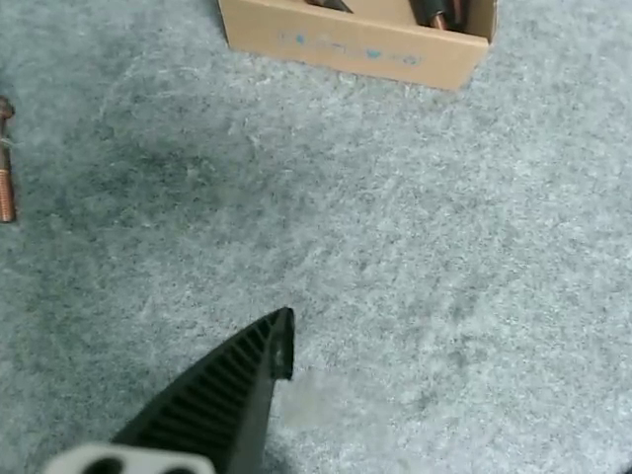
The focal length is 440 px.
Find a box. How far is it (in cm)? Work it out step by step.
Location: (355, 41)
Edges: (229, 44), (489, 44)
Span in pixels = 489 − 229 = 260 px
Real span ≈ 15.6 cm
Distance from the camera = focal length × real span / span in pixels = 440 × 15.6 / 260 = 26.4 cm
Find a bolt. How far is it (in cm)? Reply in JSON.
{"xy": [6, 163], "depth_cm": 25.8}
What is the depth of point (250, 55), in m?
0.287
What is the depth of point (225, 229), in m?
0.265
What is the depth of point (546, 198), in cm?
28.8
